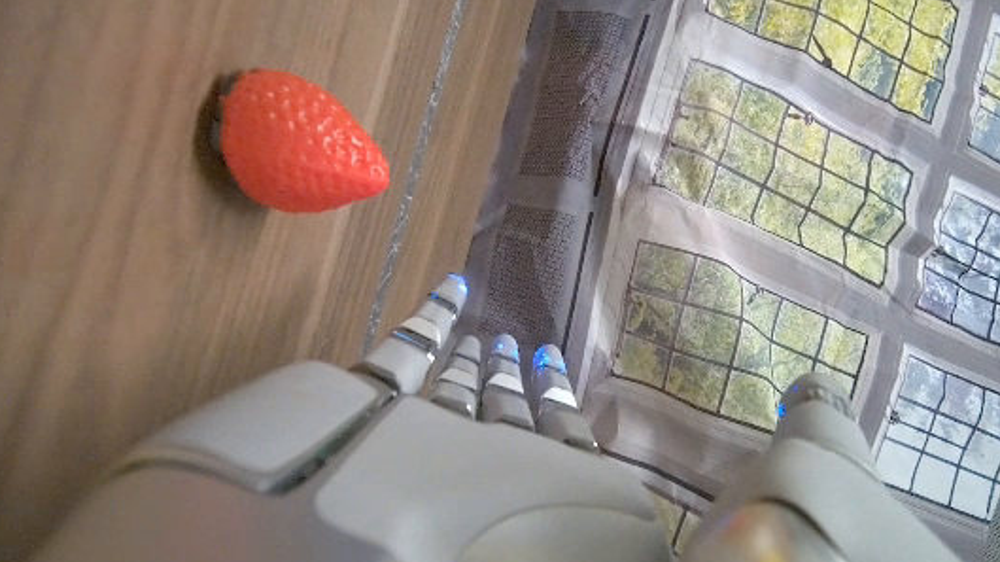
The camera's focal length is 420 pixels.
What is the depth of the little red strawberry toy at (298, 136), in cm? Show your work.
Physical size ≈ 4.2 cm
Edge pixels: (239, 188), (339, 102)
Size in pixels = sqrt((339 - 239)^2 + (188 - 102)^2) = 132 px
Distance from the camera = focal length * physical size / size in pixels = 420 * 4.2 / 132 = 13.4 cm
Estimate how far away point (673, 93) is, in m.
0.526
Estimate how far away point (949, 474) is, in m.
0.587
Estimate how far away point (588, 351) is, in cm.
54.8
